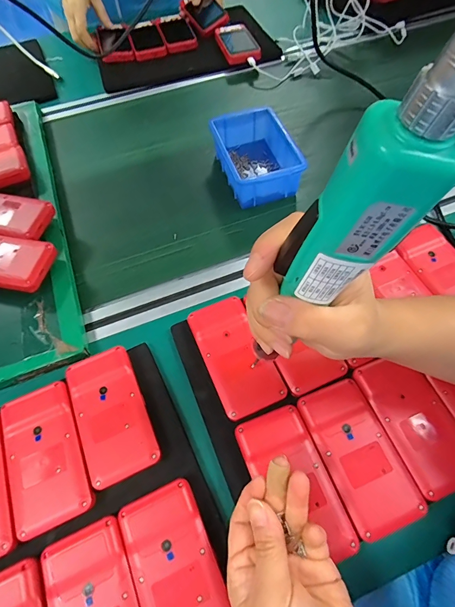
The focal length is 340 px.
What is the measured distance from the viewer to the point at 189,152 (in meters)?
0.552

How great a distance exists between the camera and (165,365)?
1.200ft

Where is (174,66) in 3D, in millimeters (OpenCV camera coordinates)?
(-106, -473, 679)

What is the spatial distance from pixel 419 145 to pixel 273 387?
26.1cm

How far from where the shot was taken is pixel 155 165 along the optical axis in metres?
0.540

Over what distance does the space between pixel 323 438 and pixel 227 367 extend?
10.8 cm

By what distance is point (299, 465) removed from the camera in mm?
295

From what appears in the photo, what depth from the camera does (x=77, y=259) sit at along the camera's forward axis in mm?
448

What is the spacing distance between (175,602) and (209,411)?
0.142m

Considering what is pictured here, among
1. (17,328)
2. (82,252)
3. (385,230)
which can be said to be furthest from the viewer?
(82,252)

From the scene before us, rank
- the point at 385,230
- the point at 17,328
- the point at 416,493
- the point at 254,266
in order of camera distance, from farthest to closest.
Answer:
the point at 17,328
the point at 416,493
the point at 254,266
the point at 385,230

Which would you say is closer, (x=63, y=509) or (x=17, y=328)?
(x=63, y=509)

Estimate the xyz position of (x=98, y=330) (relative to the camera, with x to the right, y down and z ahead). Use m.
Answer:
(-0.149, 0.032, 0.393)

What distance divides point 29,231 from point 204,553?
39.3 centimetres

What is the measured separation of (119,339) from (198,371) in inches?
4.23

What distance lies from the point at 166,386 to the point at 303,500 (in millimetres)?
173

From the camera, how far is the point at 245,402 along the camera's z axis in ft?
1.057

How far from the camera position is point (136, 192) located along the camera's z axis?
0.511 m

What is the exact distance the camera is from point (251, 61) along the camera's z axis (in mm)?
653

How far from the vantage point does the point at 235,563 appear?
0.770 feet

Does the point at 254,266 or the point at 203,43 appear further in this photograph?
the point at 203,43

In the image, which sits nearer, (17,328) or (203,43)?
(17,328)

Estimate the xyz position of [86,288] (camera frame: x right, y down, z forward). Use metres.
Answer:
(-0.176, -0.019, 0.426)
